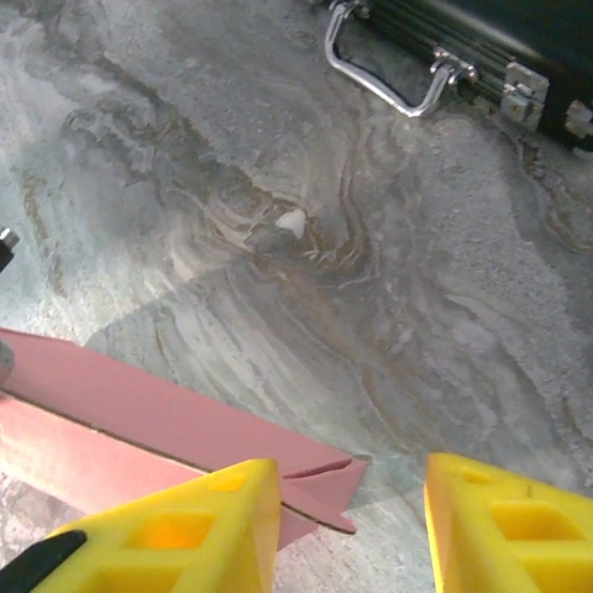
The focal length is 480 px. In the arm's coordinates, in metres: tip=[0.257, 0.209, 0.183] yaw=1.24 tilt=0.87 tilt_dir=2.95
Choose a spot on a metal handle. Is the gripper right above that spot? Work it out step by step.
Metal handle: at (449, 68)
Going straight down, the gripper lands at: (409, 496)
Gap right in the picture: about 0.044 m
Gap up in the picture: about 0.240 m
Picture right, in the arm's axes = (cos(yaw), sin(yaw)) = (cos(1.24), sin(1.24)) = (0.325, 0.946)
Picture up, in the arm's axes = (-sin(yaw), cos(yaw)) = (-0.946, 0.325)
Move = gap right * picture right + gap up * picture up = 0.044 * (0.325, 0.946) + 0.240 * (-0.946, 0.325) = (-0.213, 0.120) m
Target = tip + move = (0.257, 0.209) + (-0.213, 0.120) = (0.044, 0.329) m
Length of the move = sqrt((-0.213)^2 + 0.120^2) = 0.244 m
Lined up (within 0.02 m)? 0.244 >= 0.02, so no
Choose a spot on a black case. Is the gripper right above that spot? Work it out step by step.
Black case: at (572, 68)
Going straight down, the gripper lands at: (409, 496)
Gap right in the picture: about 0.101 m
Gap up in the picture: about 0.195 m
Picture right, in the arm's axes = (cos(yaw), sin(yaw)) = (cos(1.24), sin(1.24)) = (0.325, 0.946)
Picture up, in the arm's axes = (-sin(yaw), cos(yaw)) = (-0.946, 0.325)
Move = gap right * picture right + gap up * picture up = 0.101 * (0.325, 0.946) + 0.195 * (-0.946, 0.325) = (-0.152, 0.159) m
Target = tip + move = (0.257, 0.209) + (-0.152, 0.159) = (0.105, 0.368) m
Length of the move = sqrt((-0.152)^2 + 0.159^2) = 0.220 m
Lined up (within 0.02 m)? 0.220 >= 0.02, so no
